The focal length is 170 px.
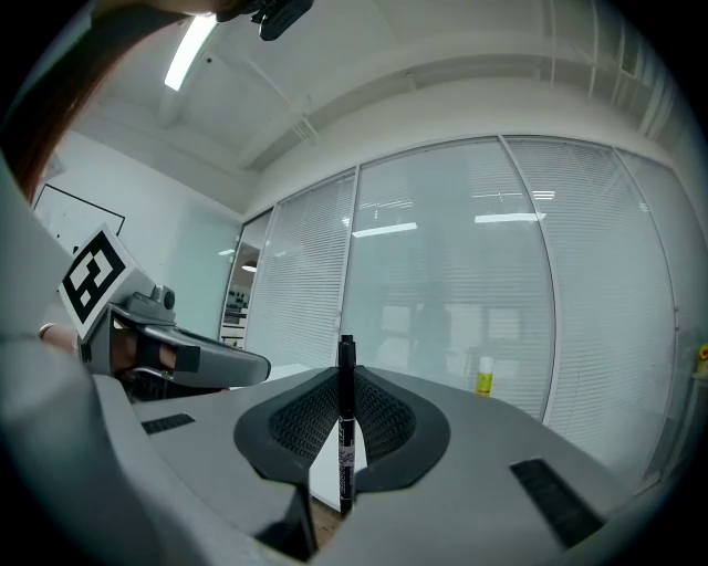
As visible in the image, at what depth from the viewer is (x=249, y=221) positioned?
208.1 centimetres

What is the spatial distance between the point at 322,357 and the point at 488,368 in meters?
0.85

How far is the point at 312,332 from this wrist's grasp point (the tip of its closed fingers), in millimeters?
1011

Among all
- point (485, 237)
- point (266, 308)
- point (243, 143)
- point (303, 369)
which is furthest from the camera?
point (243, 143)

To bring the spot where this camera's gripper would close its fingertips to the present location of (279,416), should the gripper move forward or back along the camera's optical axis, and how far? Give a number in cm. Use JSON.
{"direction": "back", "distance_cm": 5.2}

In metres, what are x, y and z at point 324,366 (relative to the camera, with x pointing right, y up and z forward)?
(-0.176, -0.505, 0.935)

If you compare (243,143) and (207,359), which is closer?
(207,359)

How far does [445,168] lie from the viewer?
0.86 metres

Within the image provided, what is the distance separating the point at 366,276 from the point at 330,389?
879 millimetres

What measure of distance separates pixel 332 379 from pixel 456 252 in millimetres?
857

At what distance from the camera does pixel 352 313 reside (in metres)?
0.94

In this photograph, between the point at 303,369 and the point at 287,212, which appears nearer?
the point at 303,369

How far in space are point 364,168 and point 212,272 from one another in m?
2.20

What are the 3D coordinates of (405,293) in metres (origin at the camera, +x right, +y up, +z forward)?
(0.261, -0.056, 0.827)

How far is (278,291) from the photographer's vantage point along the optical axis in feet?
4.33

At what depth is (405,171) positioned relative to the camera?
100.4cm

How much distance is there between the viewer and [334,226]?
1192mm

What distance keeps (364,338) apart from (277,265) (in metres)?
1.03

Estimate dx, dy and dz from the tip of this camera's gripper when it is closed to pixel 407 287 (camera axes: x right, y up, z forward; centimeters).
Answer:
(28.0, 2.5, 72.2)

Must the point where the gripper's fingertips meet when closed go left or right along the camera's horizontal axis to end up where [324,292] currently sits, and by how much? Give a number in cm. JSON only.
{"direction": "left", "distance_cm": 18.4}

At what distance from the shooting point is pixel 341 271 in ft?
3.46

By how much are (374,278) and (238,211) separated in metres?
2.45

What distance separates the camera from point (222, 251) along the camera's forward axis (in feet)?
6.35

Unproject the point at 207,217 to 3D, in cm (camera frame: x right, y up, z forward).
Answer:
(-197.7, 88.2, 174.3)

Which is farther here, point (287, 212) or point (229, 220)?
point (229, 220)

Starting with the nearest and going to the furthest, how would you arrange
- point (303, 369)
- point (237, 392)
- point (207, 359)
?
point (237, 392), point (207, 359), point (303, 369)

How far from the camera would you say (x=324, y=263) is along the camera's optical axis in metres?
1.14
